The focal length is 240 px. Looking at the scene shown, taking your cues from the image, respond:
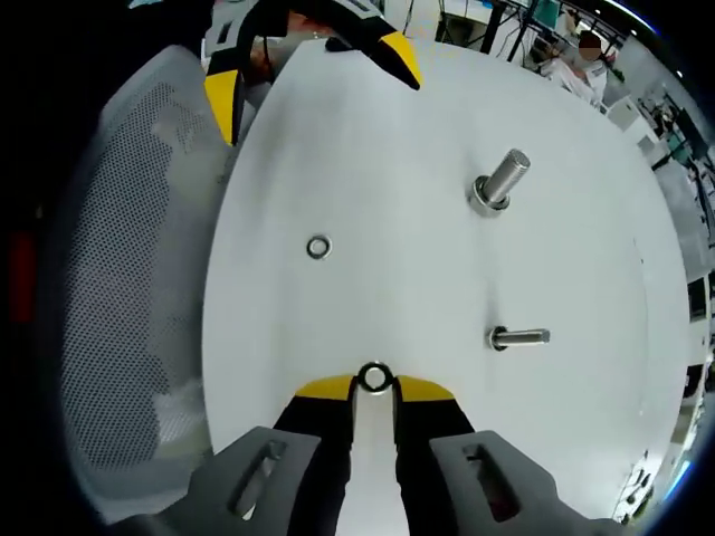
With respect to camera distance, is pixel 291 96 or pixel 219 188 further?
pixel 291 96

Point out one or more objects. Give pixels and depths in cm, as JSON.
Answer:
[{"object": "washer", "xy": [374, 376], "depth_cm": 13.1}]

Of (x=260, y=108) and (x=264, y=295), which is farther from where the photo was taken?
(x=260, y=108)

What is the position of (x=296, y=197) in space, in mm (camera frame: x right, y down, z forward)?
(-58, -65, 189)

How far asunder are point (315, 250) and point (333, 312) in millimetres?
48

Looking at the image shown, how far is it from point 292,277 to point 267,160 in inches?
4.97

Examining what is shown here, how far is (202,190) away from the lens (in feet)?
0.63

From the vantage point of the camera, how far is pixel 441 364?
15.4 cm

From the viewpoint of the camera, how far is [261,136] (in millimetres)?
212

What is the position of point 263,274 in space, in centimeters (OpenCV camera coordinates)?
(-7.9, 0.1, 17.2)

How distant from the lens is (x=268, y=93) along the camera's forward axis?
0.783 feet

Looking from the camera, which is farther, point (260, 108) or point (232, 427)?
point (260, 108)

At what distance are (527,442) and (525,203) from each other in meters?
0.23

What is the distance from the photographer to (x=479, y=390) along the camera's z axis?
0.487 feet

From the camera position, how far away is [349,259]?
0.17 metres

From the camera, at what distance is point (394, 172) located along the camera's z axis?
7.66 inches

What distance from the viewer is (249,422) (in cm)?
14.3

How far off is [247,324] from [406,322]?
0.389 feet
